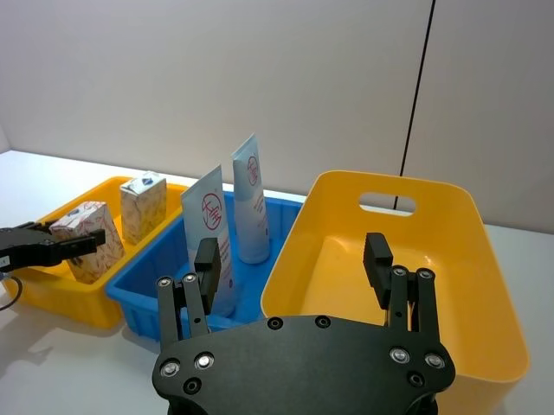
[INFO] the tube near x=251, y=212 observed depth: 0.411 m
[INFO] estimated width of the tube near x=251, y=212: 0.039 m
